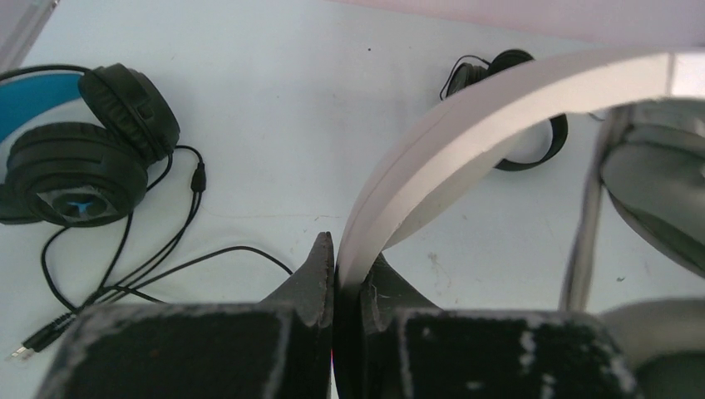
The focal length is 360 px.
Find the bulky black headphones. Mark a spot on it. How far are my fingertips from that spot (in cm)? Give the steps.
Where the fingertips would meet: at (349, 243), depth ≈ 14.9 cm
Bulky black headphones: at (74, 186), depth ≈ 28.8 cm
Forward = object depth − fingertip depth = 28.8 − 14.9 = 13.9 cm
Right of the fingertips ≈ -22.6 cm
Down from the fingertips ≈ -2.9 cm
Distance = √(forward² + right² + down²) = √(13.9² + (-22.6)² + (-2.9)²) = 26.7 cm
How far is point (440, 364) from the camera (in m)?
0.032
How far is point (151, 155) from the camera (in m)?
0.350
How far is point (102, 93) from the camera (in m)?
0.319
